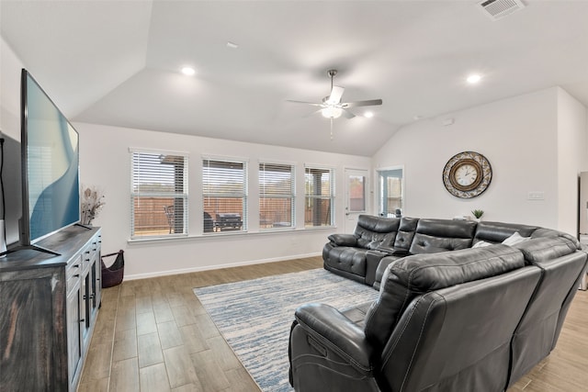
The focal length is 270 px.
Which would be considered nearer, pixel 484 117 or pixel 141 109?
pixel 141 109

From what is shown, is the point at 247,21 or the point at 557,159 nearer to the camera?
the point at 247,21

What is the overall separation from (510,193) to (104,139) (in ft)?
21.3

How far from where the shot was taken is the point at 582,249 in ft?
6.23

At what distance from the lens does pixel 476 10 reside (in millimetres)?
2420

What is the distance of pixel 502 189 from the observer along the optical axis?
4.63 meters

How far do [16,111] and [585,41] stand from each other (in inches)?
217

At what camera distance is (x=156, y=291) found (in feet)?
12.1

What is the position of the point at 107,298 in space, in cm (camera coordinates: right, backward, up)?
(-234, -342, -130)

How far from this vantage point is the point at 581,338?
2523mm

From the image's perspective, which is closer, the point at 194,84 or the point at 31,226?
the point at 31,226

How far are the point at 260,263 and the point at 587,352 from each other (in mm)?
4347

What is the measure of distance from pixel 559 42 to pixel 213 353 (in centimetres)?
471

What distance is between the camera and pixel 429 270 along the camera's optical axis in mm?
1097

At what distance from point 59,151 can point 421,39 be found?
3461 mm

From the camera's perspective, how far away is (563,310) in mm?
2090

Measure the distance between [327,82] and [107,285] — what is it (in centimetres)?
422

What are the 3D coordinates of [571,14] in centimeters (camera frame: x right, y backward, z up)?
(255, -250, 167)

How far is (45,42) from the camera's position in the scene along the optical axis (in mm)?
2062

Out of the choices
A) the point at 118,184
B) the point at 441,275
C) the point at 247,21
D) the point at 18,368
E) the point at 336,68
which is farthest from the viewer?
the point at 118,184

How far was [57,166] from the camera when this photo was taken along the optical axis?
2002 mm

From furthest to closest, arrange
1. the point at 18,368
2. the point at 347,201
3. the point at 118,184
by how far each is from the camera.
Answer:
the point at 347,201 > the point at 118,184 > the point at 18,368

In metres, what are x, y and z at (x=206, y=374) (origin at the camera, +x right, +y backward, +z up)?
(-0.65, -2.01, -1.32)
